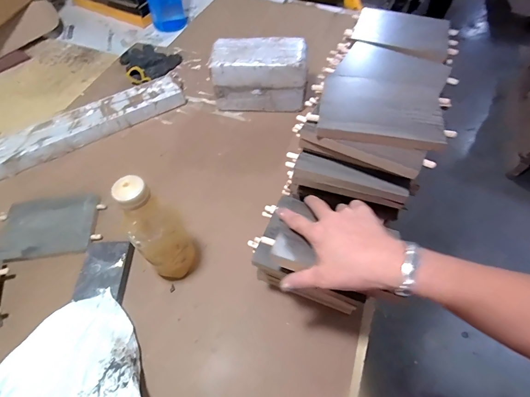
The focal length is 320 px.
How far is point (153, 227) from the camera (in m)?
0.43
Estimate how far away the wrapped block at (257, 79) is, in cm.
73.3
